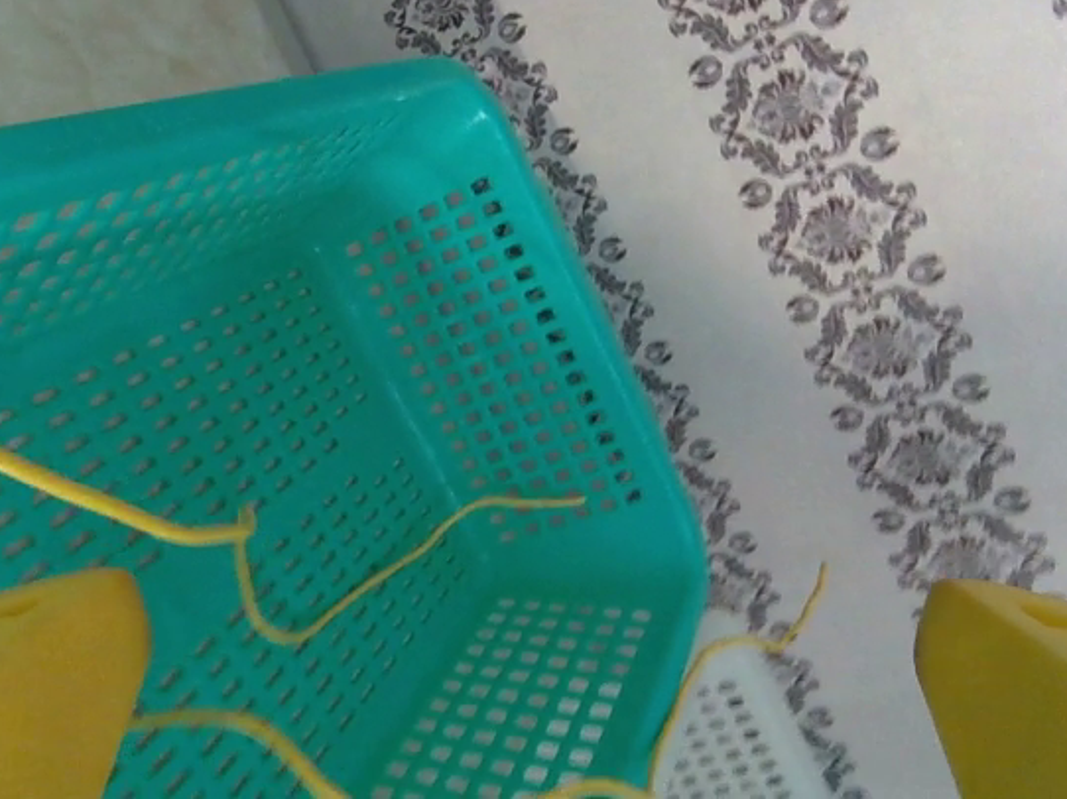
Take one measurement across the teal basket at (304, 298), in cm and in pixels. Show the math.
Real size ≈ 23.5 cm
Opposite edges: (307, 79), (307, 752)
Size in the image = 752 - 79 = 673 px
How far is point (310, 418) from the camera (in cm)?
32.6
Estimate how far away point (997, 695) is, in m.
0.080
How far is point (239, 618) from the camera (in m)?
0.275
